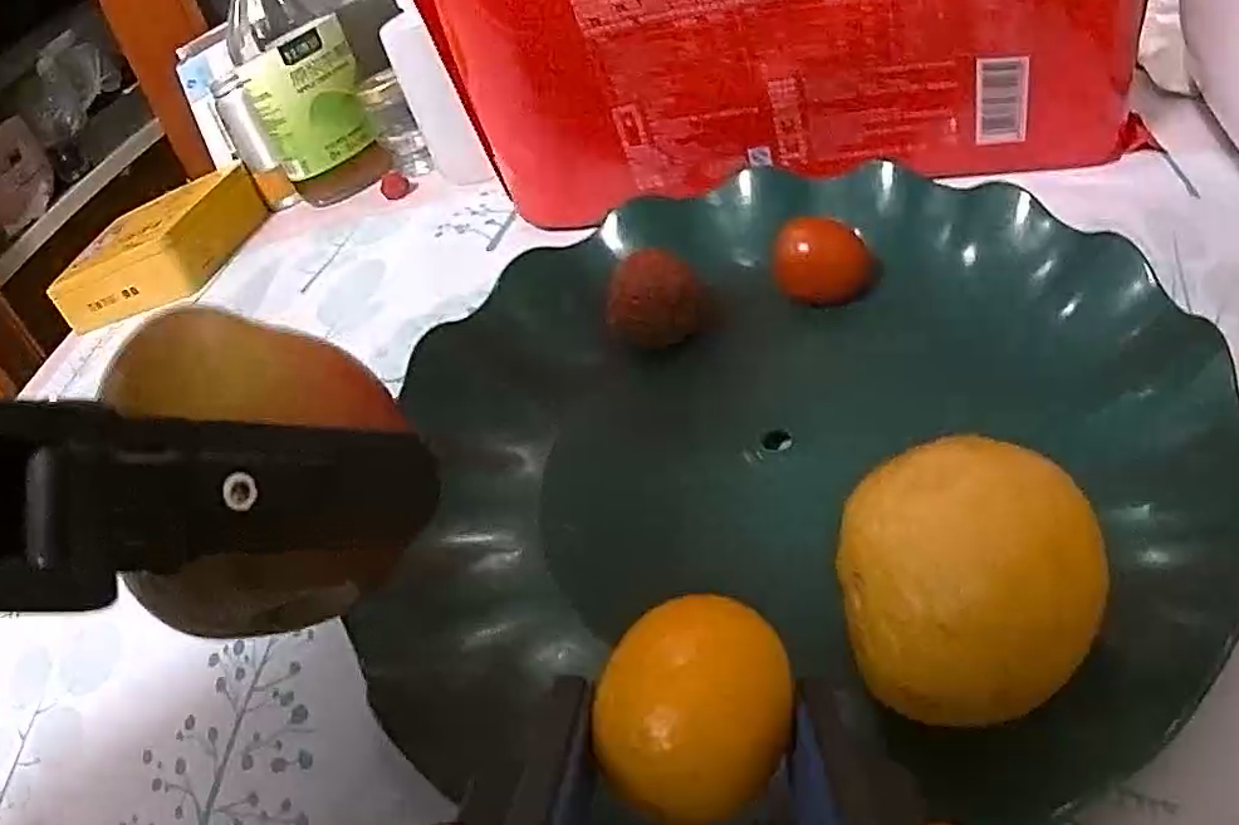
If you rotated this photo by 180 degrees, would the lychee near (x=654, y=298) be the higher of the two, compared with the small orange near (x=695, y=710)?
Answer:
no
If the photo is revealed on screen with a downward wipe, which of the small red-orange fruit near (x=821, y=260) or the small orange near (x=695, y=710) shows up first?
Answer:
the small red-orange fruit
If the photo were rotated a quarter turn clockwise, would the yellow-red apple near (x=236, y=377) end up nearer the top or bottom?
Answer:
top
If the small red-orange fruit near (x=821, y=260) and the yellow-red apple near (x=236, y=377) swapped places, would the small red-orange fruit near (x=821, y=260) end up farther right in the picture?
Answer:
no
